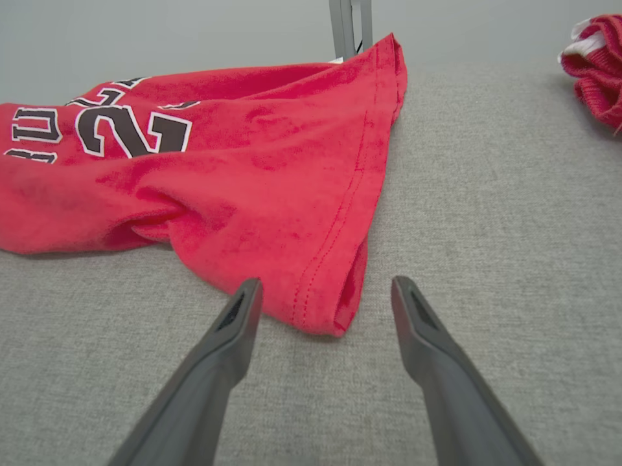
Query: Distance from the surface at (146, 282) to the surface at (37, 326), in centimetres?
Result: 5.5
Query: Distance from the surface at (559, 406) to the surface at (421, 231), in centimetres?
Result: 8.2
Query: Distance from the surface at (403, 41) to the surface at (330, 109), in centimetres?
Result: 43.5
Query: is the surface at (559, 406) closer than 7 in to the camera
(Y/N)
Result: Y
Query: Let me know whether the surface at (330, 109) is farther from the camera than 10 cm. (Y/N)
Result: Y
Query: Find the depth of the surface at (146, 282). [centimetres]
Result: 15.5
